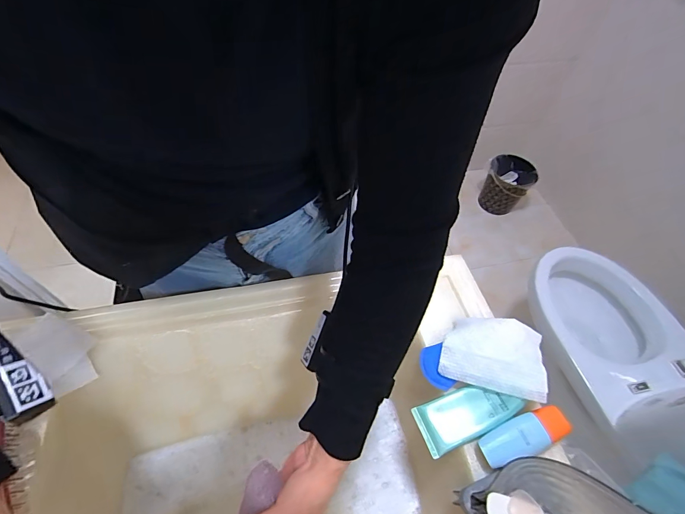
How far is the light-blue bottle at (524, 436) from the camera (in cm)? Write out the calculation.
Endpoints: (485, 459), (564, 415)
Actual size ≈ 10.9 cm
Size in pixels = √((564 − 485)² + (459 − 415)²) = 90 px
Focal length ≈ 350 px
Depth = focal length × actual size ÷ size in pixels = 350 × 10.9 ÷ 90 = 42.4 cm
